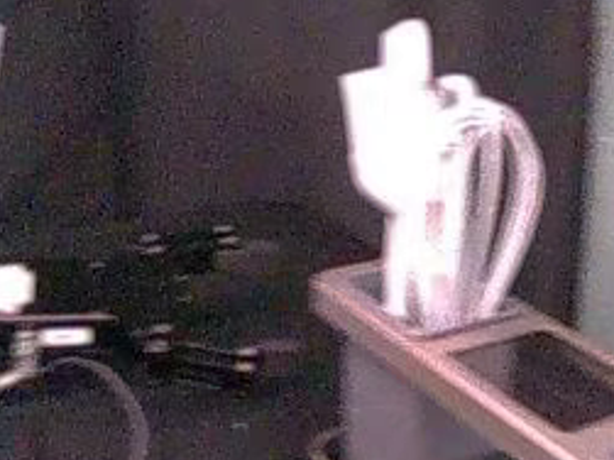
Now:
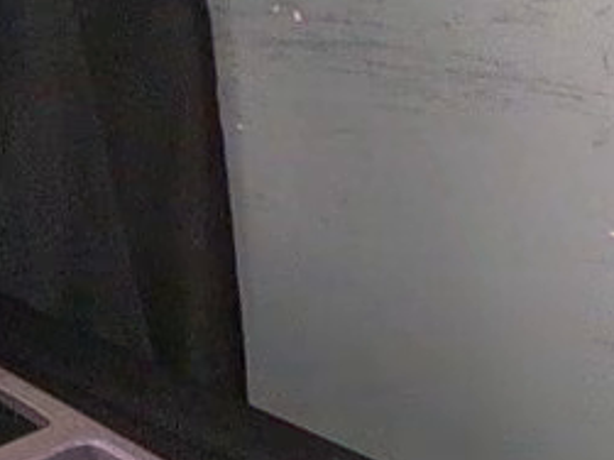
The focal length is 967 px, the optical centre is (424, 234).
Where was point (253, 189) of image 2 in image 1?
[609, 196]
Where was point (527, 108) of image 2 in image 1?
out of view
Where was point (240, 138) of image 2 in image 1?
[605, 148]
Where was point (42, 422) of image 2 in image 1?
out of view
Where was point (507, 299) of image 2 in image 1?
out of view
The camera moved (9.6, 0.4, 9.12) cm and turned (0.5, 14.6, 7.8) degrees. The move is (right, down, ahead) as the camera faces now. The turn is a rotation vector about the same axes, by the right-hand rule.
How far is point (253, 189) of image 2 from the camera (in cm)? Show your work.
Same point in image 1: (609, 196)
Lens distortion: small
With the camera's turn undone = (609, 196) rotated by (-0.5, -14.6, -7.8) degrees = (355, 197)
Disparity in x = 355 - 253 = 102 px
Pixels from centre = 355 - 424 = -69 px
Depth = (focal length * move right - pixels from centre * move ahead) / disparity = (967 * 9.6 - (-69) * 9.12) / 102 = (9283.2 - (-629.28)) / 102 = 9912.48 / 102 = 97.2 cm
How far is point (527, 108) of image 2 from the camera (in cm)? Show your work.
Same point in image 1: out of view, so can't triangulate
Depth ~ 74.6 cm
